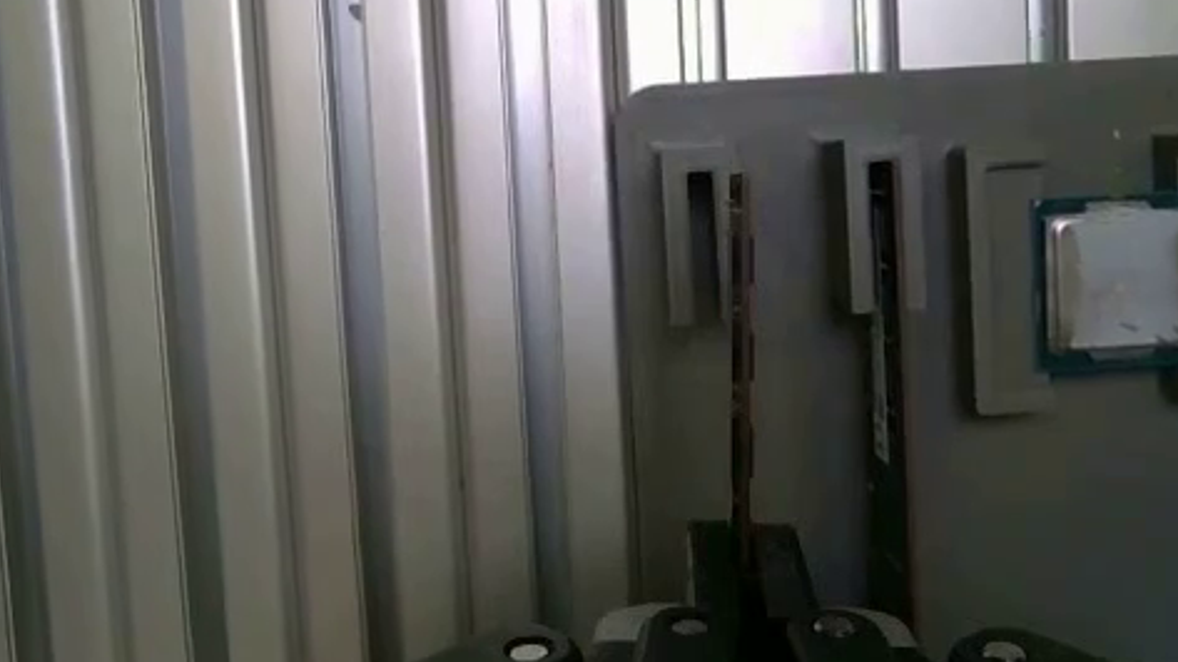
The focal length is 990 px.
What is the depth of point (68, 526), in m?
0.22
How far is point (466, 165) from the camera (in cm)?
21.6
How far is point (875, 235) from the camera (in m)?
0.20
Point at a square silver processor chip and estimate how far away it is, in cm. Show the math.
Location: (1119, 257)
Edges: (1119, 202), (1119, 357)
Size in the image = 357 - 202 = 155 px
Actual size ~ 3.2 cm
Distance from the camera = focal length * actual size / size in the image = 990 * 3.2 / 155 = 20.4 cm
